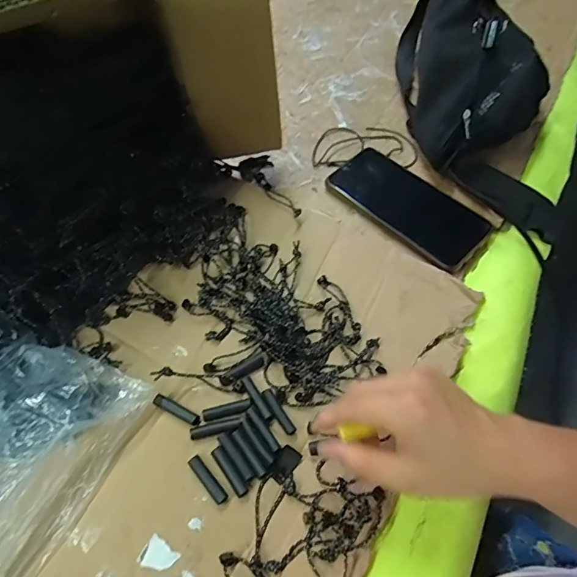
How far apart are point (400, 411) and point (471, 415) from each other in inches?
1.89

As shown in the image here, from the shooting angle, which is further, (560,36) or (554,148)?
(560,36)

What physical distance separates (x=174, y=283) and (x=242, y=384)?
11.6 cm

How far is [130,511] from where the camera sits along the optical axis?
0.30m

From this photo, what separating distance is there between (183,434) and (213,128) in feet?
0.95

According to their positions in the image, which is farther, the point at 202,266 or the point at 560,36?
the point at 560,36

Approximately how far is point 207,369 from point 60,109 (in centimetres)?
24.0

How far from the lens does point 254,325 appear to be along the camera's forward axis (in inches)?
14.52

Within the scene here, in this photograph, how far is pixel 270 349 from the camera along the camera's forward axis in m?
0.36

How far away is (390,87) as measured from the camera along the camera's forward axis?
55.3 cm

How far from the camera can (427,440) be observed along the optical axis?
0.793 ft

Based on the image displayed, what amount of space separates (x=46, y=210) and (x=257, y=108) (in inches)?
8.36

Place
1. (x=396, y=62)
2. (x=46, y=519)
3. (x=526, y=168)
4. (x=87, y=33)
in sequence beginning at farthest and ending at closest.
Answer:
1. (x=396, y=62)
2. (x=526, y=168)
3. (x=87, y=33)
4. (x=46, y=519)

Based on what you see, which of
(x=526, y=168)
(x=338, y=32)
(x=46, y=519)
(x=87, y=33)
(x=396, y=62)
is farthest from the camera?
(x=338, y=32)

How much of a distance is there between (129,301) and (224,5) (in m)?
0.25

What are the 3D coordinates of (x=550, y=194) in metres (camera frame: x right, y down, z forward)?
(0.276, -0.099, 0.464)

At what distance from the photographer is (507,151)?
49.5 cm

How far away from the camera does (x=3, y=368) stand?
0.32 m

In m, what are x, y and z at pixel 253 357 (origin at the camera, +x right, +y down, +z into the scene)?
(-0.029, 0.056, 0.358)

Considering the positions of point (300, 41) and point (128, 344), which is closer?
point (128, 344)

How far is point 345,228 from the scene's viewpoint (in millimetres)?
442

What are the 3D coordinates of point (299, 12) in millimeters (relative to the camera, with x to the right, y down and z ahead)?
(16, -403, 643)

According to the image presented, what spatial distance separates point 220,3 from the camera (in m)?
0.34
